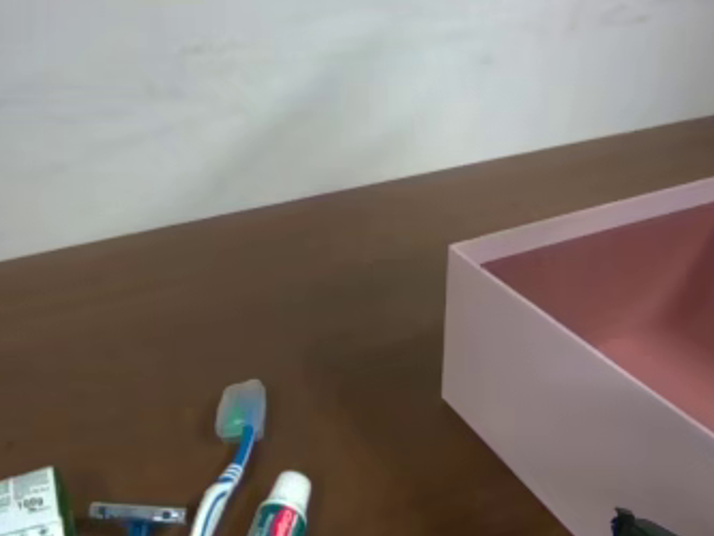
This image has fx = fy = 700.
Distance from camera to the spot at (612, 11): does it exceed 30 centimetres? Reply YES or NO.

YES

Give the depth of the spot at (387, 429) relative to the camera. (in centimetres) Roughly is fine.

Its depth is about 37 centimetres.

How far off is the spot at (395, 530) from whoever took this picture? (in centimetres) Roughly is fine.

Maybe 31 centimetres.

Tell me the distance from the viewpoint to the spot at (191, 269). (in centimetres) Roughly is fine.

Somewhere near 54 centimetres.

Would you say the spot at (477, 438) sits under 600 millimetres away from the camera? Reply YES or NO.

YES

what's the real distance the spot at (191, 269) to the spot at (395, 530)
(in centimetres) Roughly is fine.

approx 30 centimetres

